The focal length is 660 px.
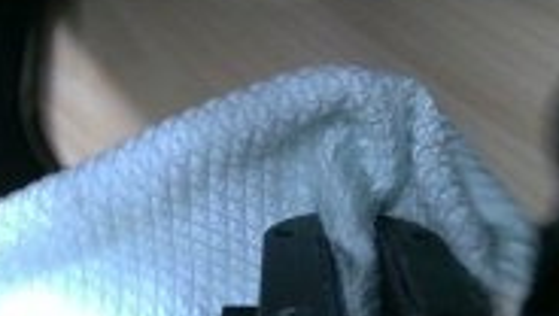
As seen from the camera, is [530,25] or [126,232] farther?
[530,25]

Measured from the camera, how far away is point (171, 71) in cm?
21.1

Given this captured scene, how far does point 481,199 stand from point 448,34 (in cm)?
11.3

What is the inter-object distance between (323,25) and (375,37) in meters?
0.02

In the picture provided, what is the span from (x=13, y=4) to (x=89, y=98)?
53mm

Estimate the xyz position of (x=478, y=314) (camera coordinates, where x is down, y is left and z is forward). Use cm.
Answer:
(1.8, -2.2, 7.3)

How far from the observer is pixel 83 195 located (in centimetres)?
12.5

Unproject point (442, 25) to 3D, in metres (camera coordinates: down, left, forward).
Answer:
(-0.043, -0.053, 0.221)

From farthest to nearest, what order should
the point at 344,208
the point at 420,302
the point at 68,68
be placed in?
the point at 68,68 → the point at 344,208 → the point at 420,302

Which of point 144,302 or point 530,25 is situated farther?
point 530,25

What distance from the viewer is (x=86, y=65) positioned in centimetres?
21.6

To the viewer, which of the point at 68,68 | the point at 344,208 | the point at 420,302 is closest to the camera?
the point at 420,302

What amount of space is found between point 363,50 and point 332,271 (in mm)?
134

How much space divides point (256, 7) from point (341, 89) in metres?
0.13

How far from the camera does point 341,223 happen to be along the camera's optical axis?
103 mm

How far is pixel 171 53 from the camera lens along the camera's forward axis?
0.22m

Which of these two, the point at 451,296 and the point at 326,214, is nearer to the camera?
the point at 451,296

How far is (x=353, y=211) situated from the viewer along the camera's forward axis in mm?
104

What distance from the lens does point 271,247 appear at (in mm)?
93

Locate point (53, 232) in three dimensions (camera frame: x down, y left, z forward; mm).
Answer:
(14, 43, 123)

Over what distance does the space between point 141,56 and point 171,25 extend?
0.060ft

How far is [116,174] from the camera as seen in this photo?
125mm

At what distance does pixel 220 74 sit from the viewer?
0.21 metres
